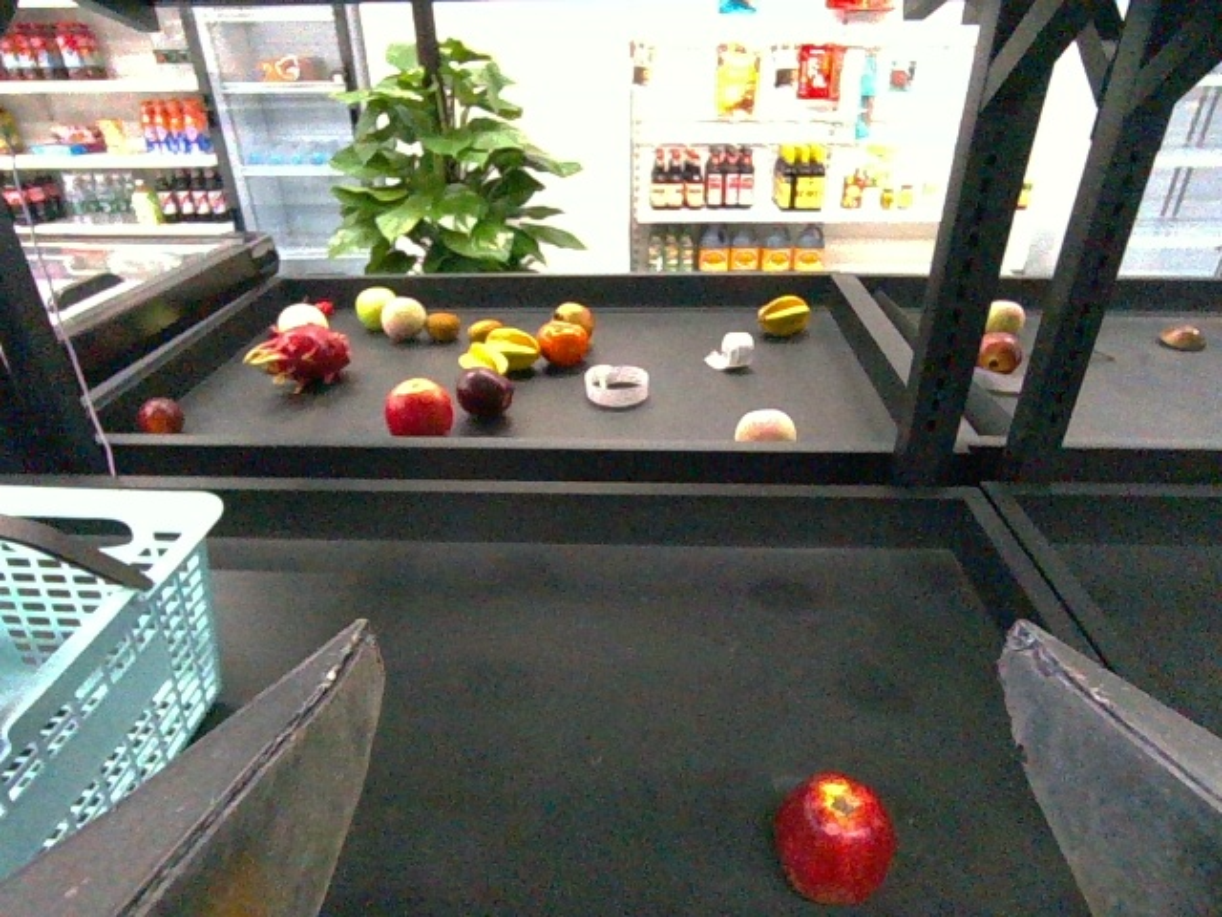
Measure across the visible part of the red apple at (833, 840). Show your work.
Real size ~ 7.9 cm
Opposite edges: (791, 883), (875, 799)
Size in pixels = sqrt((875 - 791)**2 + (883 - 799)**2) = 119 px
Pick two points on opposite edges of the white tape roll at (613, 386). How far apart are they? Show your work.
Real size ~ 9.5 cm
Opposite edges: (587, 386), (648, 386)
Size in pixels = 648 - 587 = 61 px
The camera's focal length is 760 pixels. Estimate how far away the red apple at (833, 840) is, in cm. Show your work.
Depth = focal length * real size / size in pixels = 760 * 7.9 / 119 = 50.5 cm
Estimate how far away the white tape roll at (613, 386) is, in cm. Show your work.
Depth = focal length * real size / size in pixels = 760 * 9.5 / 61 = 118.4 cm
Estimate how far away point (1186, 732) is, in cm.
7.5
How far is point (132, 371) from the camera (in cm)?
111.0
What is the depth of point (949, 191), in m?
0.727
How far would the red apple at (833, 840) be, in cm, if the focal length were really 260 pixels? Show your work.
Depth = focal length * real size / size in pixels = 260 * 7.9 / 119 = 17.3 cm
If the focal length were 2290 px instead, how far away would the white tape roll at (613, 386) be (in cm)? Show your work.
Depth = focal length * real size / size in pixels = 2290 * 9.5 / 61 = 356.6 cm
